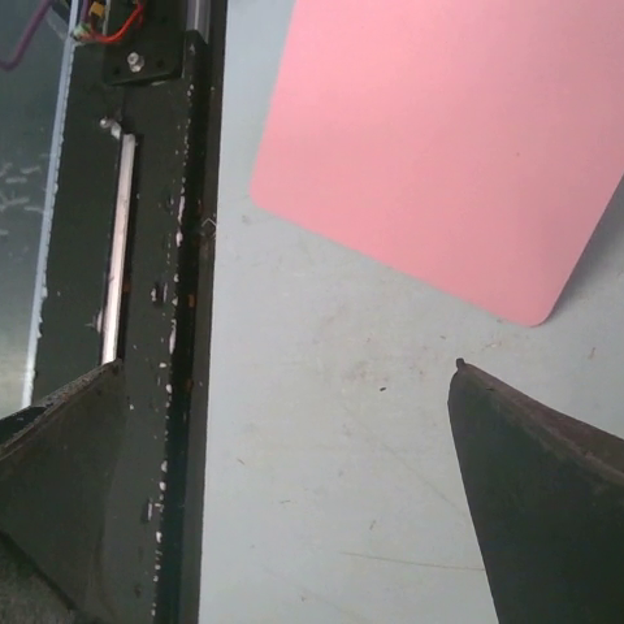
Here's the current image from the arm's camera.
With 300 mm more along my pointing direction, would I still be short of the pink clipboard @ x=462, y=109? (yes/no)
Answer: No.
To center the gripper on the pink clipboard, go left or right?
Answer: Right.
